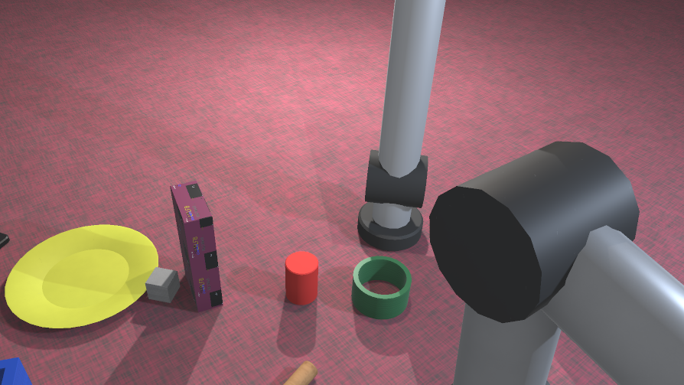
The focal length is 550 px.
more distant: the box at (x=197, y=245) or the spot at (x=266, y=125) - The spot at (x=266, y=125)
the cylinder at (x=301, y=278) depth estimate - 83.8 centimetres
z offset the plate at (x=80, y=276) from the spot at (x=456, y=202) - 52.3 centimetres
foreground pick, the spot at (x=548, y=233) vs the spot at (x=398, y=294) - The spot at (x=548, y=233)
